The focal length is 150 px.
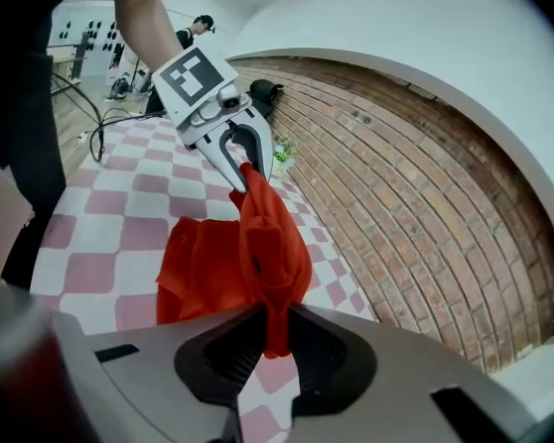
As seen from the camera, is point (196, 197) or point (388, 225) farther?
point (388, 225)

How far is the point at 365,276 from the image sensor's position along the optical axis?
485 millimetres

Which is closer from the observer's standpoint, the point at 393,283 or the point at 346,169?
the point at 393,283

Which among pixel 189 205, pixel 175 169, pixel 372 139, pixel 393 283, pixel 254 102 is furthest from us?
pixel 254 102

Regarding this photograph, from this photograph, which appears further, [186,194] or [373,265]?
[373,265]

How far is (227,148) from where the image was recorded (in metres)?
0.63

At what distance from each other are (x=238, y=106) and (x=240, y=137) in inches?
2.13

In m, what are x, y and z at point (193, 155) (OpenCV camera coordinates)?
(-0.281, -0.227, 0.450)

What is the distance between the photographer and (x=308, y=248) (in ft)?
1.51

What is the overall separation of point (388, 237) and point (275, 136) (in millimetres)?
893

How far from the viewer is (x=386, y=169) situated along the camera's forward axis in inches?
17.95

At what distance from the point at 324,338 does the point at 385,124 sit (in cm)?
70.4

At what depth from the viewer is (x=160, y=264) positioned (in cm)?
20.3

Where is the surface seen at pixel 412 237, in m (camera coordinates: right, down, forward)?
(0.437, 0.045, 0.383)

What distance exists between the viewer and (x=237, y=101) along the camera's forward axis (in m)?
0.15

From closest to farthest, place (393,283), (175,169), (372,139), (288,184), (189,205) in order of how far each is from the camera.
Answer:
(189,205) < (175,169) < (393,283) < (372,139) < (288,184)

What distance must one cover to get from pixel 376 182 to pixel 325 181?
22.5cm

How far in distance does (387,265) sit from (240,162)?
2.255 feet

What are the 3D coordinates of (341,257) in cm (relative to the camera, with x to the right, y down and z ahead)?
(25.0, 13.8, 54.7)

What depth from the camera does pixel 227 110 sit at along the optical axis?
0.16m

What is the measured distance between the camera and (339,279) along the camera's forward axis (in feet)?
1.45

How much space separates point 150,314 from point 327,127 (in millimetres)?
880

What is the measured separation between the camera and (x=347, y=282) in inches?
18.07
